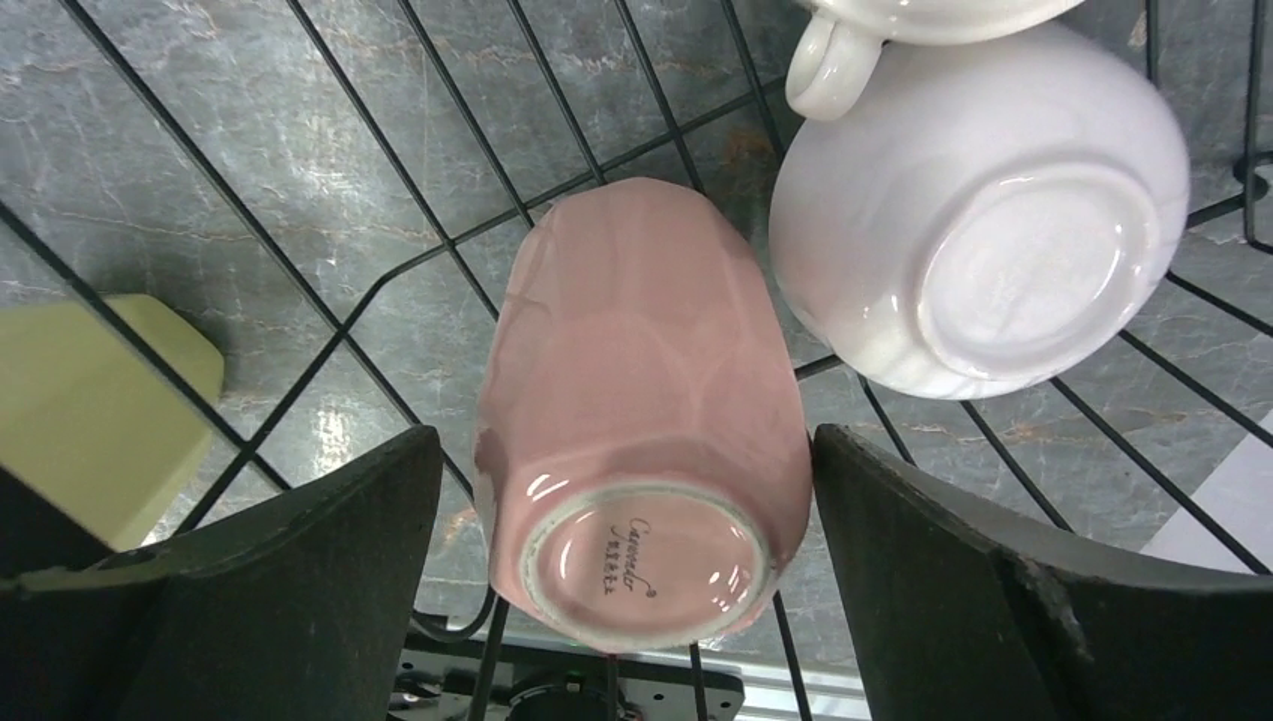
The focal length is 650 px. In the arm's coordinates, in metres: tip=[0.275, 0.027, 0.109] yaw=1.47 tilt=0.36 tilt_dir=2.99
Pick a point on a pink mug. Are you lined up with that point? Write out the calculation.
Pink mug: at (643, 488)
Going straight down, the gripper lands at: (626, 435)
Gap right in the picture ≈ 0.002 m
Gap up in the picture ≈ 0.017 m (measured in the arm's xy plane; from this camera angle, the point appears below the landing spot)
Picture right, in the arm's axes = (cos(yaw), sin(yaw)) = (cos(1.47), sin(1.47)) = (0.101, 0.995)
Picture up, in the arm's axes = (-sin(yaw), cos(yaw)) = (-0.995, 0.101)
Move = gap right × picture right + gap up × picture up = 0.002 × (0.101, 0.995) + 0.017 × (-0.995, 0.101) = (-0.017, 0.004) m
Goal = tip + move = (0.275, 0.027) + (-0.017, 0.004) = (0.258, 0.031) m
Distance to move = √((-0.017)² + 0.004²) = 0.017 m
Lined up (within 0.02 m)? 0.017 < 0.02, so yes
